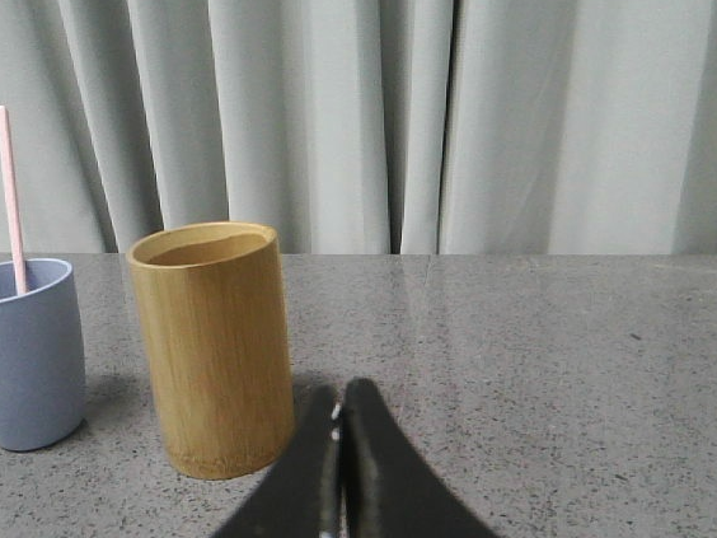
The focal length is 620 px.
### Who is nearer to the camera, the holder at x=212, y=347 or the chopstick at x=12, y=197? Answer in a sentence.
The holder is closest.

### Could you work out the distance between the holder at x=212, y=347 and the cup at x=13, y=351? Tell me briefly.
Around 124 mm, point to point.

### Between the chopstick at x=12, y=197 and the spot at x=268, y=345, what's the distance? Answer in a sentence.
My estimate is 201 mm.

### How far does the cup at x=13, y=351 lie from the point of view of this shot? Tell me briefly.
Depth: 351 mm.

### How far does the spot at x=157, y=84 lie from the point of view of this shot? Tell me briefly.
Depth: 689 mm.

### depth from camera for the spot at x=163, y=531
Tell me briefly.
Approximately 318 mm.

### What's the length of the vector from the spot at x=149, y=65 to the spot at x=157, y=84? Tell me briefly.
Best guess: 21 mm.

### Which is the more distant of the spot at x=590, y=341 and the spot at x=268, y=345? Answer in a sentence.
I'd go with the spot at x=590, y=341.

